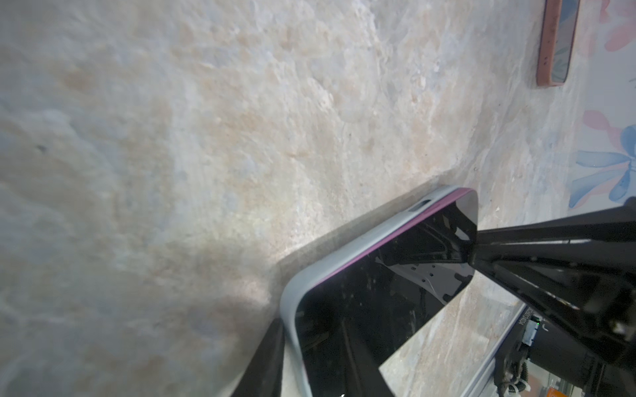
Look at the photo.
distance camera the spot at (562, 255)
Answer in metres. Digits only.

0.121

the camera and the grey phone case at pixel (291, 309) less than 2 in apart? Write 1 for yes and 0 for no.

0

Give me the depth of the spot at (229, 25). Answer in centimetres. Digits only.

7.2

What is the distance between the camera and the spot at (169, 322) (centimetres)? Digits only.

7.3

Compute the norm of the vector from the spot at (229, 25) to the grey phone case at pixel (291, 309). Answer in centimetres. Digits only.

9.6

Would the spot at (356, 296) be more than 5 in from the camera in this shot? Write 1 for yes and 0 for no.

0

